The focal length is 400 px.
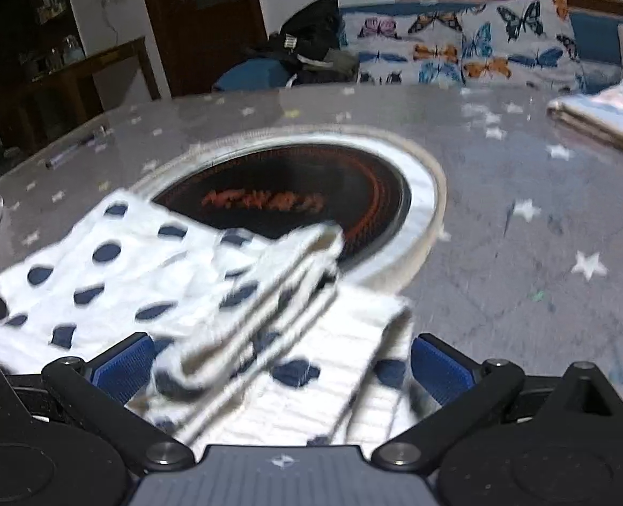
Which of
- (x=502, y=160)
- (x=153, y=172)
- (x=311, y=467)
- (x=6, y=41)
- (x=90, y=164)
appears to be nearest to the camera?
(x=311, y=467)

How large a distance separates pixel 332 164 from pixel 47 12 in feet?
11.95

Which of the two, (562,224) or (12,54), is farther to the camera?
(12,54)

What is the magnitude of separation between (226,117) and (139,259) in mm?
352

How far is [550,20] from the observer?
1.31 metres

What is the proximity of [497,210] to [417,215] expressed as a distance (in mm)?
59

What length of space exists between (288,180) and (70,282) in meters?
0.20

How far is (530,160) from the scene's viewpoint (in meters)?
0.31

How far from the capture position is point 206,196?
0.35 metres

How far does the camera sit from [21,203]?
428 millimetres

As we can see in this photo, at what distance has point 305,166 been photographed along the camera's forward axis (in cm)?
36.5

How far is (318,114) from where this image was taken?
46.9cm

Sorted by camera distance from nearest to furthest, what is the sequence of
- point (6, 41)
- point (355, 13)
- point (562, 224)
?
point (562, 224)
point (355, 13)
point (6, 41)

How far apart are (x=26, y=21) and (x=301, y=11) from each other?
2.83 metres

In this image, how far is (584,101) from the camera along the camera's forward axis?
35.3 cm

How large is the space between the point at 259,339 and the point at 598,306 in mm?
180

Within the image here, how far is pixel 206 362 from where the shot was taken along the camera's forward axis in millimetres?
143

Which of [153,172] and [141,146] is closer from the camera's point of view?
[153,172]

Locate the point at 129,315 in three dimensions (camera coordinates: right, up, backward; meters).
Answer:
(-0.093, -0.033, -0.189)

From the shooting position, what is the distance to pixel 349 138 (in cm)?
40.2

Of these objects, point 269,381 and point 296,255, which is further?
point 296,255

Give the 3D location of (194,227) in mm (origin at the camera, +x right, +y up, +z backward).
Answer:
(-80, 18, -265)

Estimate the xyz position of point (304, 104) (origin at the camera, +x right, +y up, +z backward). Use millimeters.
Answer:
(-8, 200, -516)
